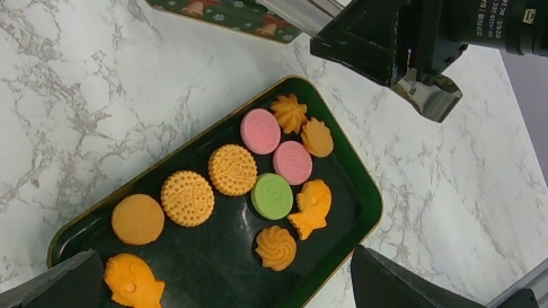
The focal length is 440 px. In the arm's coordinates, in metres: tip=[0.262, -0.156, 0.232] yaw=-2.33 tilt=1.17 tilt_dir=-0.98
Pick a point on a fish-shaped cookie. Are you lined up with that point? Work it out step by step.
Fish-shaped cookie: pixel (133, 286)
Going straight down, the gripper lands at: (96, 290)
Offset right in the image ≈ 0.024 m
Offset up in the image ≈ 0.002 m
Image right, in the arm's axes = (cos(yaw), sin(yaw)) = (cos(-2.33), sin(-2.33)) = (-0.688, -0.725)
Image up, in the arm's axes = (-sin(yaw), cos(yaw)) = (0.725, -0.688)
Move = offset right × image right + offset up × image up = 0.024 × (-0.688, -0.725) + 0.002 × (0.725, -0.688) = (-0.015, -0.019) m
Target = tip + move = (0.262, -0.156) + (-0.015, -0.019) = (0.247, -0.175) m
Distance to move = √((-0.015)² + (-0.019)²) = 0.024 m
Lined up (within 0.02 m)? 0.024 ≥ 0.02, so no
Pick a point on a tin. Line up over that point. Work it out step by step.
Tin: pixel (200, 0)
Going straight down, the gripper lands at: (96, 290)
Offset right in the image ≈ 0.067 m
Offset up in the image ≈ 0.255 m
Image right, in the arm's axes = (cos(yaw), sin(yaw)) = (cos(-2.33), sin(-2.33)) = (-0.688, -0.725)
Image up, in the arm's axes = (-sin(yaw), cos(yaw)) = (0.725, -0.688)
Move = offset right × image right + offset up × image up = 0.067 × (-0.688, -0.725) + 0.255 × (0.725, -0.688) = (0.139, -0.224) m
Target = tip + move = (0.262, -0.156) + (0.139, -0.224) = (0.401, -0.380) m
Distance to move = √(0.139² + (-0.224)²) = 0.264 m
Lined up already (within 0.02 m)? 0.264 ≥ 0.02, so no
